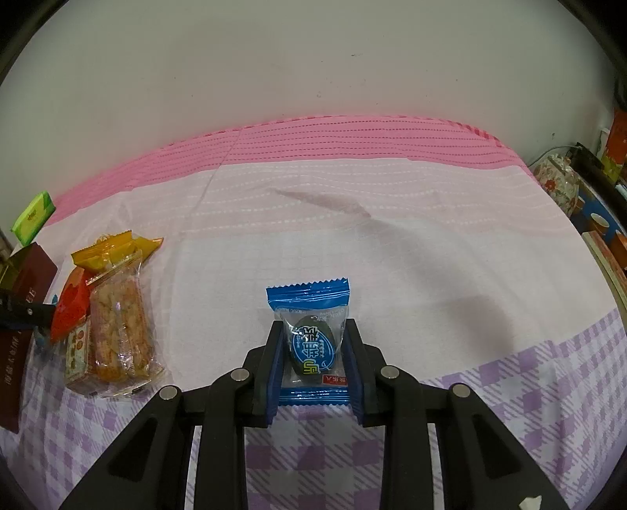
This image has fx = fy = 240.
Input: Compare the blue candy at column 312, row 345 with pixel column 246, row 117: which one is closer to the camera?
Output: Should be the blue candy at column 312, row 345.
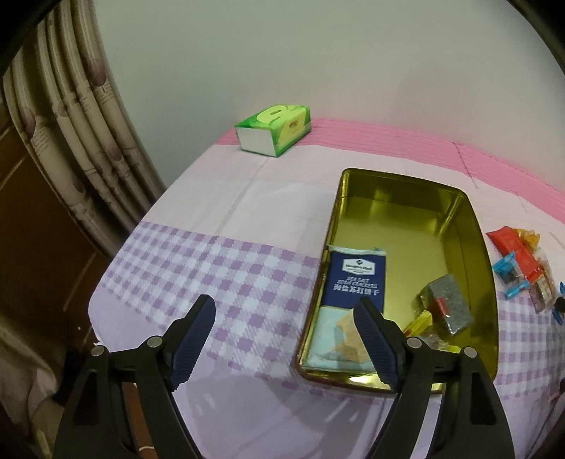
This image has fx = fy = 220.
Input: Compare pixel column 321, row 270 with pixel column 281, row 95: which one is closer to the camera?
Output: Should be pixel column 321, row 270.
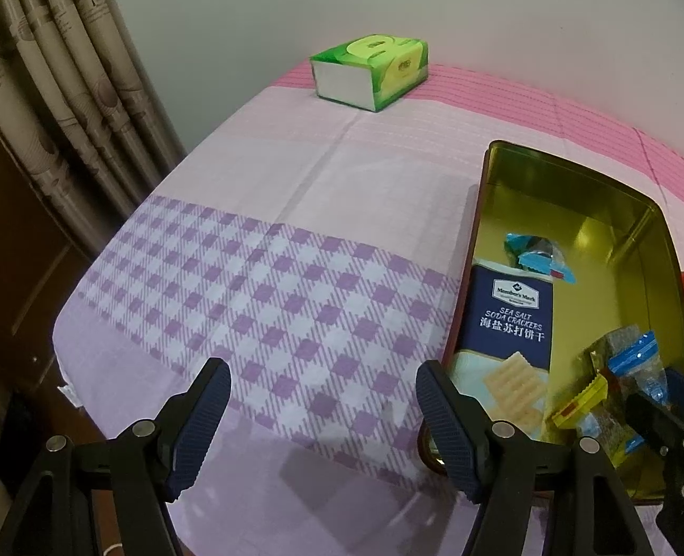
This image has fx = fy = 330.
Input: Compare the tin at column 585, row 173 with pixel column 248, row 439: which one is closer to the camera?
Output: Should be pixel column 248, row 439.
